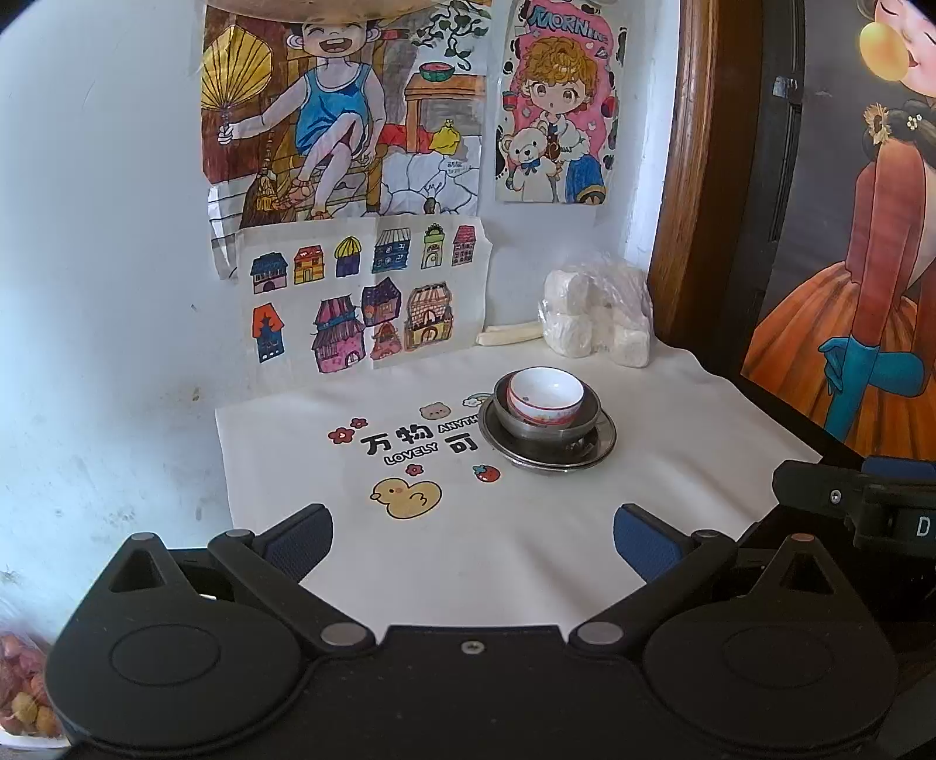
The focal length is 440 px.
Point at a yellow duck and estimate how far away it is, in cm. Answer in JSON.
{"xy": [405, 497], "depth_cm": 45.7}
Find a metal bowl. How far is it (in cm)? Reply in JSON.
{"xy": [588, 417], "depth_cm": 49.6}
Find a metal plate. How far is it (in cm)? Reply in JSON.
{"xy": [603, 448], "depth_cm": 51.1}
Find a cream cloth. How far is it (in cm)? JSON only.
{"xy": [527, 544], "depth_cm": 41.9}
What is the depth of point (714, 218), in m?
0.712
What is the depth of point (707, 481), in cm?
49.7
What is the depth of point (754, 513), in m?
0.452
